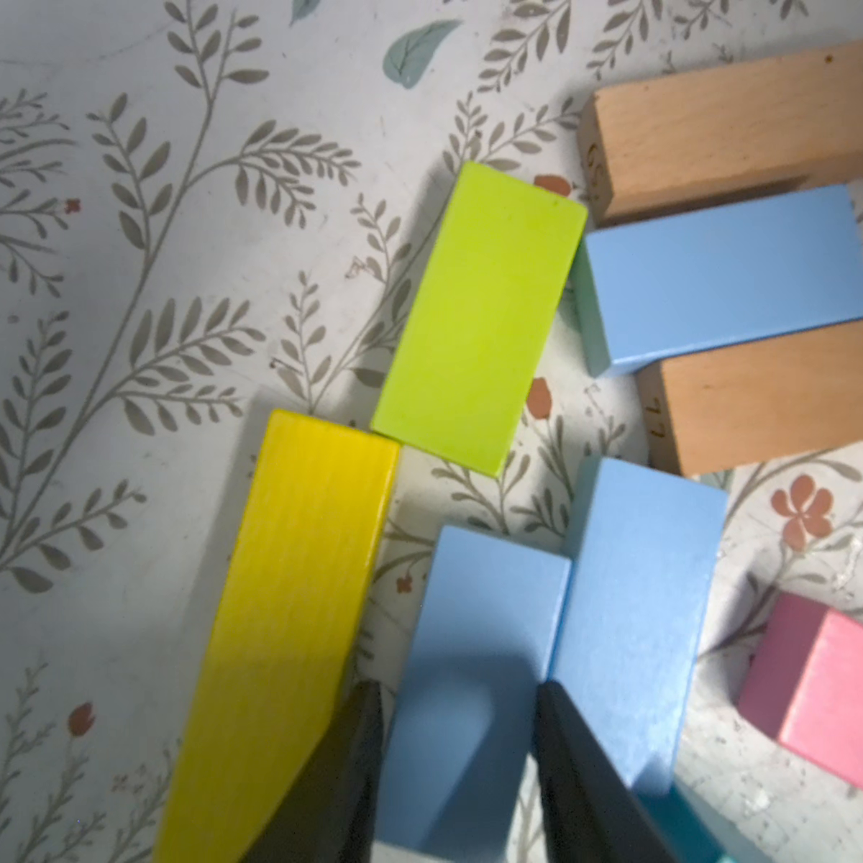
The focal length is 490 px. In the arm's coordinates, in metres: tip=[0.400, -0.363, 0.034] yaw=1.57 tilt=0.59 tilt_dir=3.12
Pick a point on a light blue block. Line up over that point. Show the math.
Light blue block: at (475, 619)
Going straight down, the gripper lands at: (454, 694)
Error right in the picture ~ 0.004 m
Error up in the picture ~ 0.014 m
Picture right, in the arm's axes = (cos(yaw), sin(yaw)) = (cos(1.57), sin(1.57)) = (0.001, 1.000)
Picture up, in the arm's axes = (-sin(yaw), cos(yaw)) = (-1.000, 0.001)
Move = error right * picture right + error up * picture up = 0.004 * (0.001, 1.000) + 0.014 * (-1.000, 0.001) = (-0.014, 0.004) m
Target = tip + move = (0.400, -0.363) + (-0.014, 0.004) = (0.386, -0.359) m
Distance to move = sqrt((-0.014)**2 + 0.004**2) = 0.015 m
Lined up before moving (within 0.02 m)? 0.015 < 0.02, so yes
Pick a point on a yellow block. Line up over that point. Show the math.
Yellow block: at (298, 584)
Going straight down, the gripper lands at: (454, 694)
Error right in the picture ~ -0.033 m
Error up in the picture ~ 0.021 m
Picture right, in the arm's axes = (cos(yaw), sin(yaw)) = (cos(1.57), sin(1.57)) = (0.001, 1.000)
Picture up, in the arm's axes = (-sin(yaw), cos(yaw)) = (-1.000, 0.001)
Move = error right * picture right + error up * picture up = -0.033 * (0.001, 1.000) + 0.021 * (-1.000, 0.001) = (-0.021, -0.033) m
Target = tip + move = (0.400, -0.363) + (-0.021, -0.033) = (0.379, -0.396) m
Distance to move = sqrt((-0.021)**2 + (-0.033)**2) = 0.039 m
Lined up before moving (within 0.02 m)? 0.039 >= 0.02, so no
